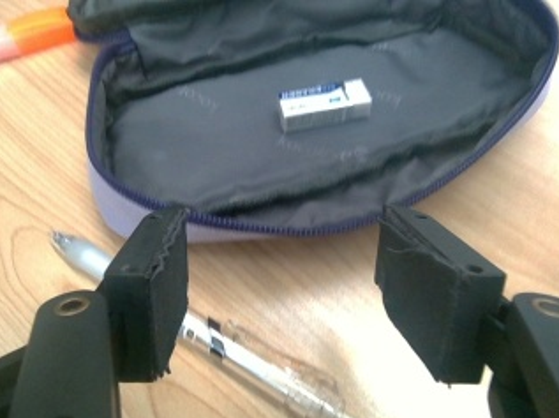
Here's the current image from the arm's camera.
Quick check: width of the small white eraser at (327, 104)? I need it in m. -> Approximately 0.020 m.
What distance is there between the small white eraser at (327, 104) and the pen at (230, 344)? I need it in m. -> Best guess: 0.117 m.
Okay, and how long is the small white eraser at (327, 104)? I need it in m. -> Roughly 0.044 m at its longest.
